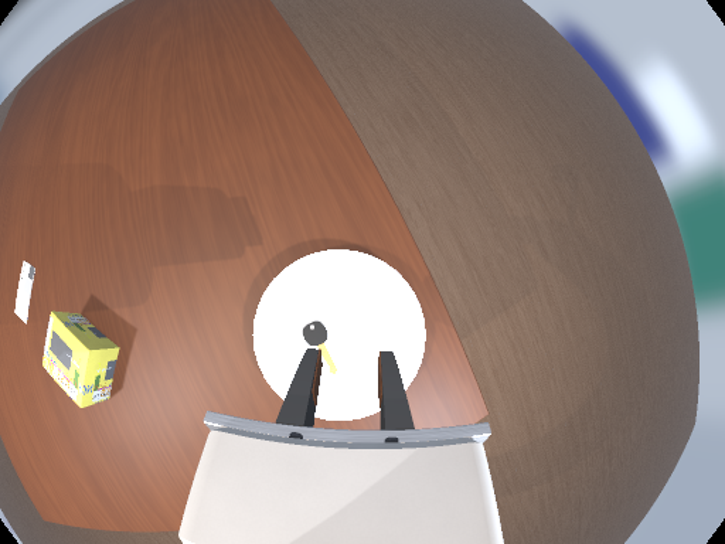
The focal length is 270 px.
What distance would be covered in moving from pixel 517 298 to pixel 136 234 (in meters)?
1.310

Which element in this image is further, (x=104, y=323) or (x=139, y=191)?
(x=139, y=191)

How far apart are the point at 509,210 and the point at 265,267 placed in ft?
4.175

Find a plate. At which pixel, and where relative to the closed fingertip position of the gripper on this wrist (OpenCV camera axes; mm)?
(351, 323), offset (-3, 4, 111)

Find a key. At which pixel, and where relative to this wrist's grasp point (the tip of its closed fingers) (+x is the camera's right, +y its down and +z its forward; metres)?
(319, 340), offset (-0.032, 0.017, 0.101)

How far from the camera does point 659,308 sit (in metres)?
1.359

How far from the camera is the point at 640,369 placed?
3.976 ft

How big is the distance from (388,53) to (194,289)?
68.21 inches

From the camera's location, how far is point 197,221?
0.241 metres

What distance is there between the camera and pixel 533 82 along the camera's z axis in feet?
4.867

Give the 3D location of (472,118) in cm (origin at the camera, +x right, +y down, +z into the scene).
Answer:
(60.8, -85.1, 126.1)

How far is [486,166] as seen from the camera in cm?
120.7

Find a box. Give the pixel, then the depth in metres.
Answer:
(81, 357), 0.150 metres

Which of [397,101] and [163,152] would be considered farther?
[397,101]

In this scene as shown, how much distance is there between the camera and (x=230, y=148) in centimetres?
25.9

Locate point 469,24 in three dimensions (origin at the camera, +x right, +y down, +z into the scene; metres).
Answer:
(0.922, -2.130, 1.532)

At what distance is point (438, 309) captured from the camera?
262 mm

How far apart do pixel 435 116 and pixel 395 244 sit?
1.272m

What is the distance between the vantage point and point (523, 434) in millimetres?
999

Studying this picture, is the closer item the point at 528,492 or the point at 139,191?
the point at 139,191
